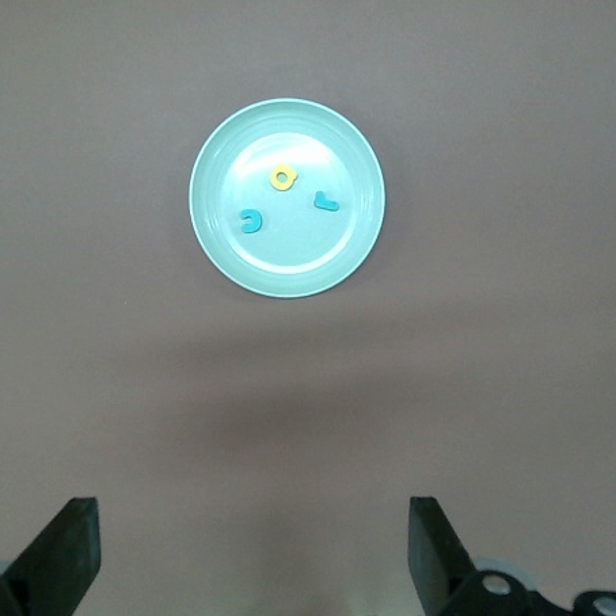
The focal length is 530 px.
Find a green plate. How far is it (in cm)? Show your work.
Location: (224, 243)
Opposite edges: (287, 99), (287, 297)
Apparent span = 297 - 99 = 198 px
Physical span ≈ 19.7 cm
Depth = focal length * physical span / apparent span = 530 * 19.7 / 198 = 52.7 cm
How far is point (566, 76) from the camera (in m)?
0.530
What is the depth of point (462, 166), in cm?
54.7
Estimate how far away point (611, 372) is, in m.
0.590
